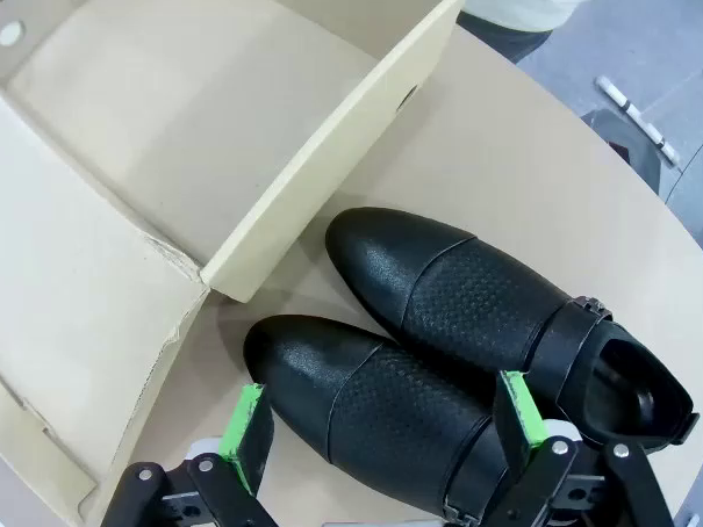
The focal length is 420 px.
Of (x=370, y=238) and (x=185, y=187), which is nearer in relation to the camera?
(x=370, y=238)

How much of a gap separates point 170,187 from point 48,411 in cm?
19.4

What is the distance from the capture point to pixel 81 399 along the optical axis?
0.243 metres

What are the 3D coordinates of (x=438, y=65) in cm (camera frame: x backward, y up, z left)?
(-31.5, 16.3, -7.2)

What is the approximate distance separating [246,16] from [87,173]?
0.182m

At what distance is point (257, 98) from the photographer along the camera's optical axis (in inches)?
11.56

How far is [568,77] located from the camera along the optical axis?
4.422ft

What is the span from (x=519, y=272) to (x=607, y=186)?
0.537ft

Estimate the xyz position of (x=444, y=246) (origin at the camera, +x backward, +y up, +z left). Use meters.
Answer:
(-0.248, 0.010, -0.056)

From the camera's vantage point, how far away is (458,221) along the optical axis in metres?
0.295

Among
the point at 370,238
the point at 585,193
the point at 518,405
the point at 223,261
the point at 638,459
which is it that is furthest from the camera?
the point at 585,193

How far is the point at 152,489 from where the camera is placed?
0.088 metres

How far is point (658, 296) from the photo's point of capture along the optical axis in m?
0.307

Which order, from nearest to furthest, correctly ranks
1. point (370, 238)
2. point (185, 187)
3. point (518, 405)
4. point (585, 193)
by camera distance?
point (518, 405)
point (370, 238)
point (185, 187)
point (585, 193)

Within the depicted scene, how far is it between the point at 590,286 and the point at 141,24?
0.440m

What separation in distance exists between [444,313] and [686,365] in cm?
28.4

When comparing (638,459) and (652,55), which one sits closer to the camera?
(638,459)

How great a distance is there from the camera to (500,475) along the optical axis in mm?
178

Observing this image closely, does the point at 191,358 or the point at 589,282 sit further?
the point at 589,282

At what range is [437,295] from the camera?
234 mm

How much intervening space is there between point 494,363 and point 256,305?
0.153 metres

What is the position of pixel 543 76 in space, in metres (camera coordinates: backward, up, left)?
(-1.332, 0.691, -0.705)

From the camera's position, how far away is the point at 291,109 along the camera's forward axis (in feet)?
0.966
